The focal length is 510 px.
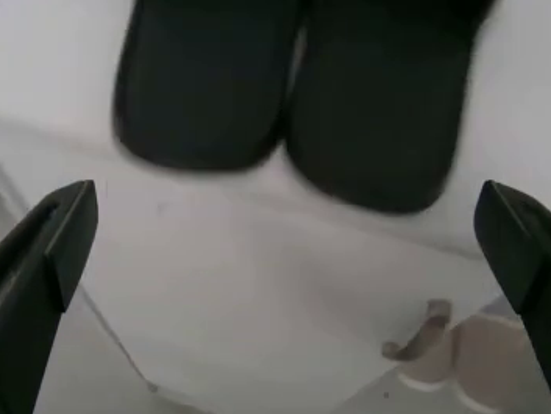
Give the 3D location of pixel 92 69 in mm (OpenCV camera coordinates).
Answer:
(-88, -66, 245)

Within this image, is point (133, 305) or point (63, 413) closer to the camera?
point (133, 305)

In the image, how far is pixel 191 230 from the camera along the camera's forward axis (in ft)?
0.978

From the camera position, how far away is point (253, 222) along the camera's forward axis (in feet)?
0.903

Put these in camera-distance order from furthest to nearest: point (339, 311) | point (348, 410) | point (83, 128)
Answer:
point (348, 410) → point (339, 311) → point (83, 128)

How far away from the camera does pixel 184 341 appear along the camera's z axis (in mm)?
535

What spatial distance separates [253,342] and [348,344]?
10.0 centimetres

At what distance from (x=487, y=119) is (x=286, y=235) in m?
0.116

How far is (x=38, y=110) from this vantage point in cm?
23.5

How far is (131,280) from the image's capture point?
0.399 metres

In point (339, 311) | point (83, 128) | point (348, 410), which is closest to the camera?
point (83, 128)

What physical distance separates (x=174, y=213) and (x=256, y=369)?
0.339 metres

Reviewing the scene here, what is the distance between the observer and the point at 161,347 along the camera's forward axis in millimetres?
583

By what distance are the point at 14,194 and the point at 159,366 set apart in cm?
44.9

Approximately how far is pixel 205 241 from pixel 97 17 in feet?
0.443

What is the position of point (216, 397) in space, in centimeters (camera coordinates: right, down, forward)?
(-9.4, 30.3, 80.2)

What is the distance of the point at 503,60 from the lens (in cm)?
27.0

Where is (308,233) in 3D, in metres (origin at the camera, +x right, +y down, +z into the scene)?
(0.017, 0.014, 0.273)

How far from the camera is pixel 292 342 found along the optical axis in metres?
0.456

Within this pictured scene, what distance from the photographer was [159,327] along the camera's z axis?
1.655 feet

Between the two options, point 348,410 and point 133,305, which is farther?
point 348,410

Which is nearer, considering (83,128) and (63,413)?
(83,128)

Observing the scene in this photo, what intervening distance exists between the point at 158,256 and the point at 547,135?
0.240 metres
